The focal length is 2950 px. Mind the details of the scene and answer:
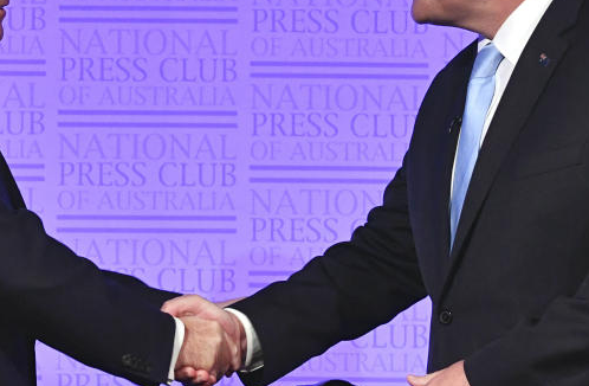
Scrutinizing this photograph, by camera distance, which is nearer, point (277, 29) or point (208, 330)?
point (208, 330)

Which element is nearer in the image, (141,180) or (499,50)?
(499,50)

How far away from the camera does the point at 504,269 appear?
4.86m

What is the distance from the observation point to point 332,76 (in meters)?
7.83

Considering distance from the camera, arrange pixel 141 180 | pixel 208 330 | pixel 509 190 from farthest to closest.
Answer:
pixel 141 180, pixel 208 330, pixel 509 190

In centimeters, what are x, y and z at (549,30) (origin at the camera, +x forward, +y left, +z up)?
(511, -44, 28)

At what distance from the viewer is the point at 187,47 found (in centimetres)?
778

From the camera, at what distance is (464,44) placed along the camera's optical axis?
790 centimetres

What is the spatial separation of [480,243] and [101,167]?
2921mm

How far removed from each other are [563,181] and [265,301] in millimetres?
1771

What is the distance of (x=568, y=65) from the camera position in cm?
497

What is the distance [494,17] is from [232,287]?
2.39 metres

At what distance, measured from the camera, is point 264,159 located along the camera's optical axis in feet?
25.5

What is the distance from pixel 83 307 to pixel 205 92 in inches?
95.2

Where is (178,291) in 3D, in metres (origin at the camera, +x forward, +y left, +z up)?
(7.68, 0.30, -0.26)

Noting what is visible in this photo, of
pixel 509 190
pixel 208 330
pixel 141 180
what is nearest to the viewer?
pixel 509 190

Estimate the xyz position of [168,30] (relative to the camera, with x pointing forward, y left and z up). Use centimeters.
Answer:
(779, 33, 43)

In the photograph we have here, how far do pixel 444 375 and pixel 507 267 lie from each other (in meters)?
0.24

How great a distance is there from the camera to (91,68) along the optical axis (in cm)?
775

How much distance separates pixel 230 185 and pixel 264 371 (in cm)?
150

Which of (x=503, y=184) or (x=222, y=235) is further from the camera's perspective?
(x=222, y=235)

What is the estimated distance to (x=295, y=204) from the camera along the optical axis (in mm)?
7758

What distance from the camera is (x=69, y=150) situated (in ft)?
25.4
